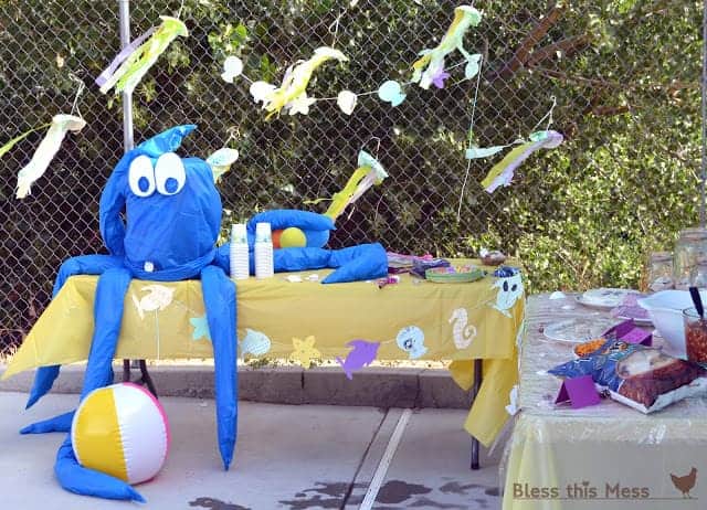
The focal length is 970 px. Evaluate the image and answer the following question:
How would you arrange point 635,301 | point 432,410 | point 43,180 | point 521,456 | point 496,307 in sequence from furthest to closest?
point 43,180
point 432,410
point 496,307
point 635,301
point 521,456

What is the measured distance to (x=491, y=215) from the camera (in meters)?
5.39

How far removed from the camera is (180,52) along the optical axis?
5.25 m

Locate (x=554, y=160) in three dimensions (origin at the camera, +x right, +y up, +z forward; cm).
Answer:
(110, 52, 530)

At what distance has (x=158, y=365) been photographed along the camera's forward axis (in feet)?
16.8

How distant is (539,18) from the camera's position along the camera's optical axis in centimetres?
505

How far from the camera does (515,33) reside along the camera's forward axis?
202 inches

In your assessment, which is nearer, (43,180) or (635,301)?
(635,301)

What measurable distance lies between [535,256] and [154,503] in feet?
8.56

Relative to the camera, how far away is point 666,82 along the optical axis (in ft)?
16.5

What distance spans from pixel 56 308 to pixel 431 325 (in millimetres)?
1486

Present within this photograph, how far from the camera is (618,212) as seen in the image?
17.1 ft

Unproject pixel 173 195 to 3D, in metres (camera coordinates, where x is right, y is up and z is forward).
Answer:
(-0.69, 0.23, 3.76)

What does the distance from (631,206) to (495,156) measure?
773 millimetres

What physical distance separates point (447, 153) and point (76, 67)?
2.11 m

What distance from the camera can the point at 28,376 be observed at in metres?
5.04

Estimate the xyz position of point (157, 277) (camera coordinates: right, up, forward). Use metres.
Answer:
(-0.78, -0.09, 3.86)

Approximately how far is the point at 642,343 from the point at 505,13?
3145 millimetres

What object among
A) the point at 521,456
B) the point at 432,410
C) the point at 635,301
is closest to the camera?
the point at 521,456

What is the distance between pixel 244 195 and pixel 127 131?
0.90 m

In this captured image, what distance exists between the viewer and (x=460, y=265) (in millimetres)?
4125

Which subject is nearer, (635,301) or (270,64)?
(635,301)
